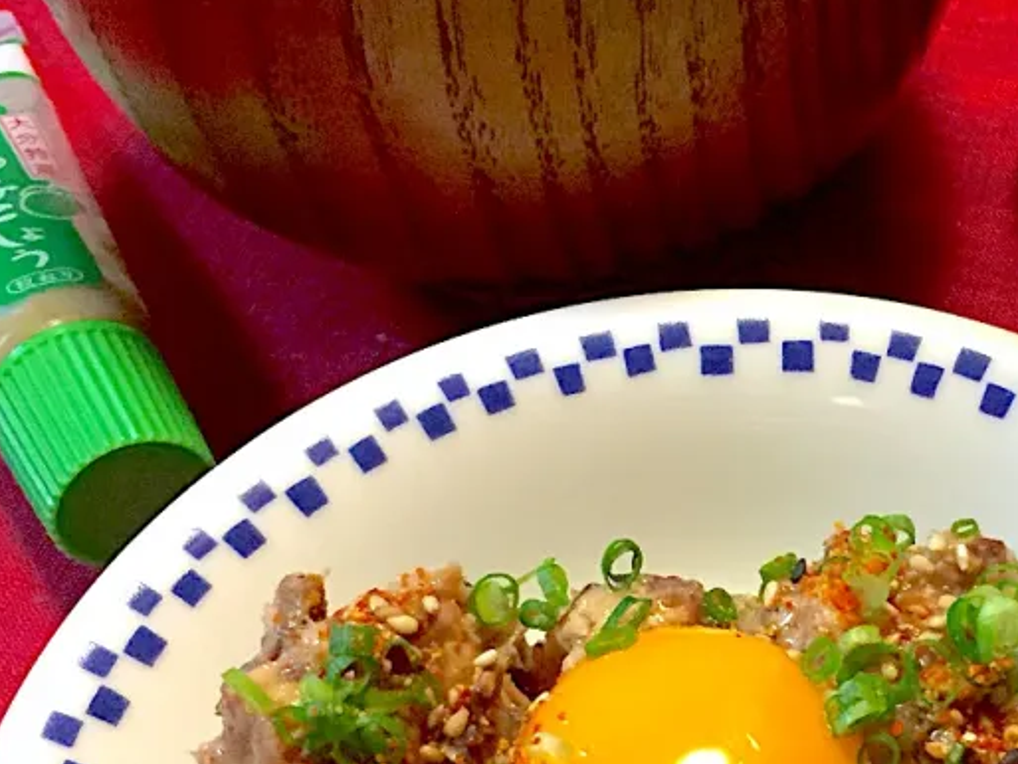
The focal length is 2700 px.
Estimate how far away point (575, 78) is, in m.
0.294
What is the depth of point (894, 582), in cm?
28.1
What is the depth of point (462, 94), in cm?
29.3
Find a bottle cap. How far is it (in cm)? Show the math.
Pixel: (94, 432)
Opposite edges: (50, 331), (131, 533)
Span in pixels = sqrt((131 - 50)**2 + (533 - 331)**2) = 218 px
Physical span ~ 2.5 cm
Distance = focal length * physical span / span in pixels = 2700 * 2.5 / 218 = 31.0 cm
